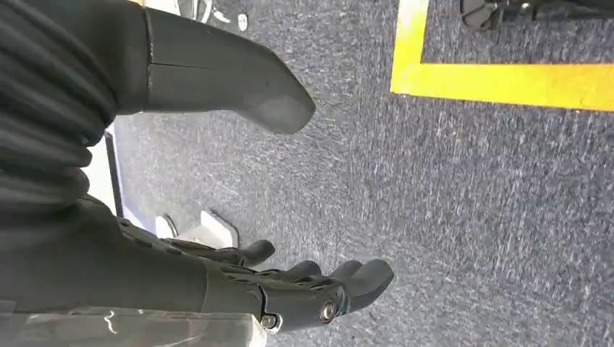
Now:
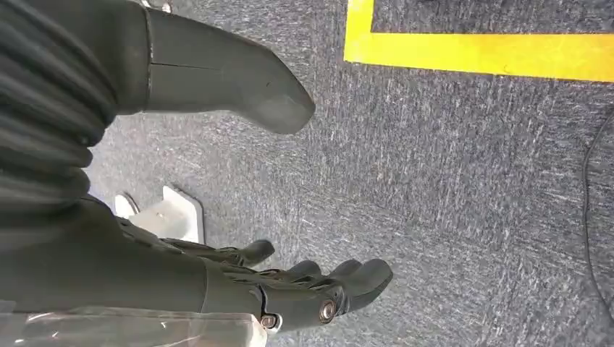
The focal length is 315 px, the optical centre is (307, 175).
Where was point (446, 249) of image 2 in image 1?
[507, 303]
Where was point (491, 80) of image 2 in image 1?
[564, 115]
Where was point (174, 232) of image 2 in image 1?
hidden
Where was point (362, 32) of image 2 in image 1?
[411, 62]
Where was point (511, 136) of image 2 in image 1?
[591, 179]
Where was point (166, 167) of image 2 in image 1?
[205, 192]
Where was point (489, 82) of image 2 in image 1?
[561, 116]
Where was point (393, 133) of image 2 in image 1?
[444, 169]
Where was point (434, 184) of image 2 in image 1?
[493, 228]
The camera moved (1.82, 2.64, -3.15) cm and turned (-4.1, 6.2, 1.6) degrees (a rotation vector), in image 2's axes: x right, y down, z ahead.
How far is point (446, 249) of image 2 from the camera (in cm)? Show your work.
Same point in image 1: (507, 303)
Lens distortion: small
Without the rotation = (507, 303) rotated by (4.1, -6.2, -1.6) degrees = (461, 266)
Disparity in y = 266 - 249 = 17 px
Pixels from centre = 266 - 175 = 91 px
Depth = (focal length × move down - pixels from centre × move ahead) / disparity = (315 × 2.64 - 91 × (-3.15)) / 17 = (831.6 - (-286.65)) / 17 = 1118.25 / 17 = 65.8 cm
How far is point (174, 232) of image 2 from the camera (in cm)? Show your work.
Same point in image 1: hidden, so can't triangulate
Depth by eye ≈ 121.3 cm
